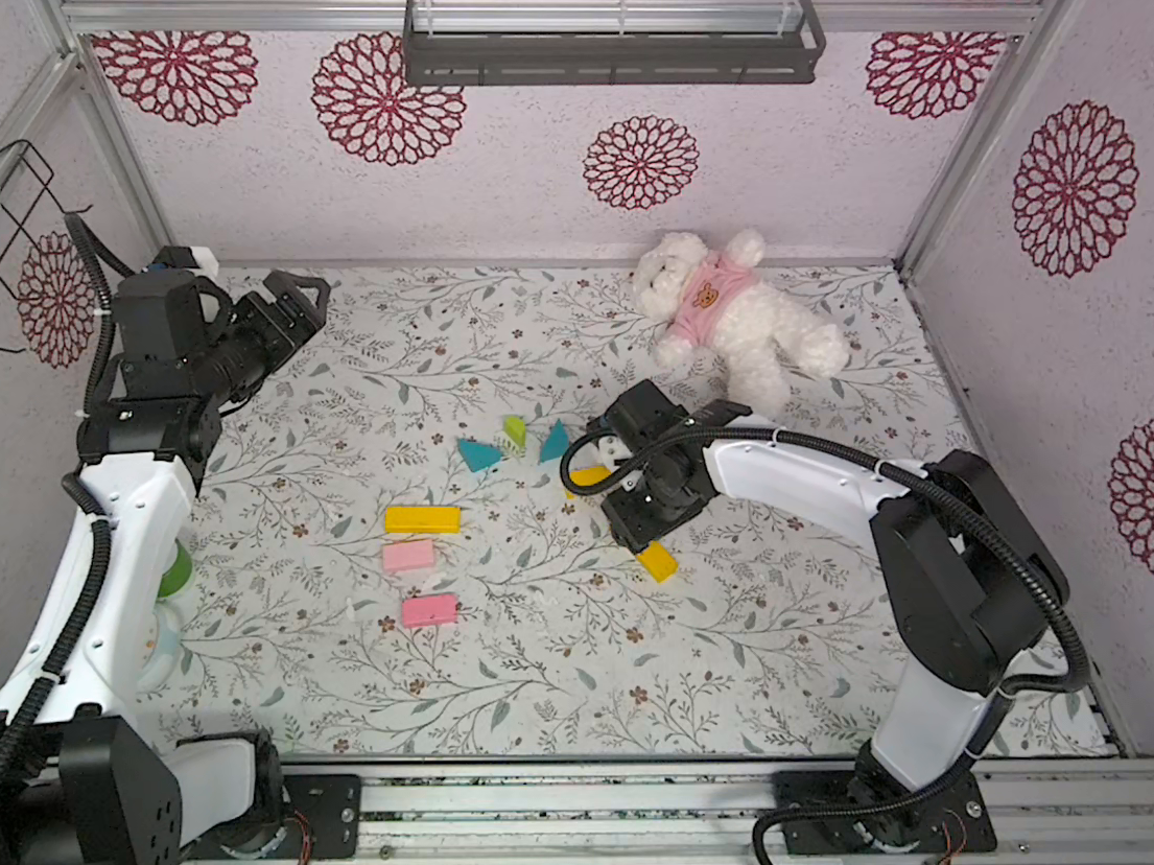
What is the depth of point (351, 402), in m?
1.07
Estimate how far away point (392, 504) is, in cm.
97.9
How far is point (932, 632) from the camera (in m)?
0.50
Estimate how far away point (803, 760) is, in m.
0.80
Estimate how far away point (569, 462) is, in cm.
83.4
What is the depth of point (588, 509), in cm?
97.3
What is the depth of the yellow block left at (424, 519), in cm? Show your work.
True size ≈ 10.1 cm
Edges: (382, 519), (465, 519)
Apparent size = 465 − 382 = 83 px
Focal length ≈ 780 px
Depth = focal length × true size / apparent size = 780 × 10.1 / 83 = 94.9 cm
